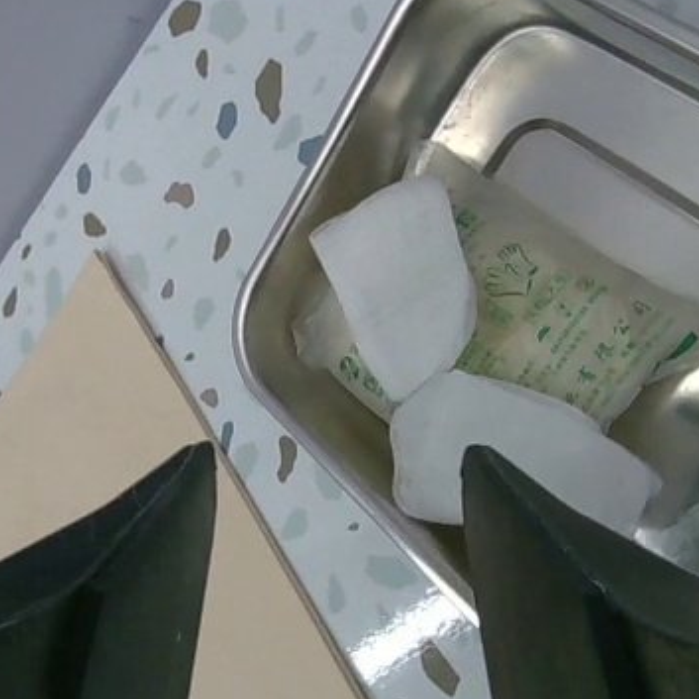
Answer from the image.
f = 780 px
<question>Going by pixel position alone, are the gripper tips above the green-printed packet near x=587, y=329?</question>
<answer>No.</answer>
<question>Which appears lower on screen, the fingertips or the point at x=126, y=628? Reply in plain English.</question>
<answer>The point at x=126, y=628 is lower in the picture.</answer>
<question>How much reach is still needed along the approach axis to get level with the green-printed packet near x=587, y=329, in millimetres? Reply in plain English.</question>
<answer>Projected onto the approach axis, the distance from the fingertips to the green-printed packet near x=587, y=329 comes to 62 mm.</answer>
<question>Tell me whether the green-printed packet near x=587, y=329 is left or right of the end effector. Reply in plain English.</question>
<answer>Horizontally, the green-printed packet near x=587, y=329 is offset from the gripper to the right.</answer>
